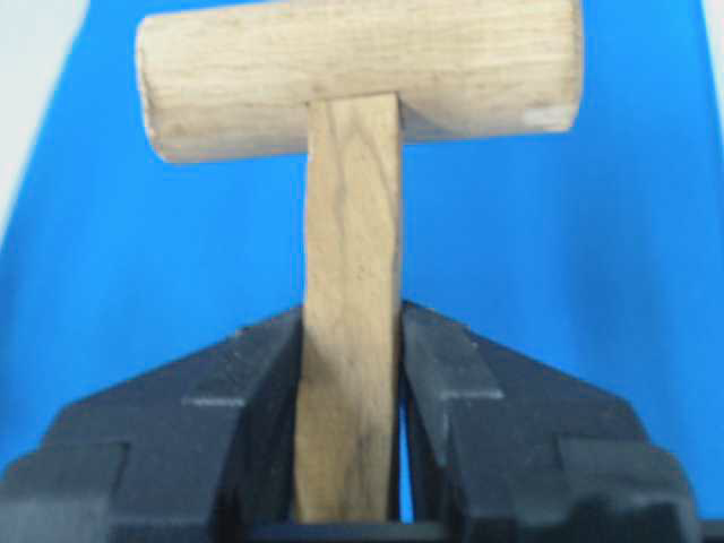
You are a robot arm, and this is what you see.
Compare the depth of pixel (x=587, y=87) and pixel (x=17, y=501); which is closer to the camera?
pixel (x=17, y=501)
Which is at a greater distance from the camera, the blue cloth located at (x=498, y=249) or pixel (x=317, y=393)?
blue cloth located at (x=498, y=249)
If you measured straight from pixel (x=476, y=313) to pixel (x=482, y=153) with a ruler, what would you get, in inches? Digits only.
2.7
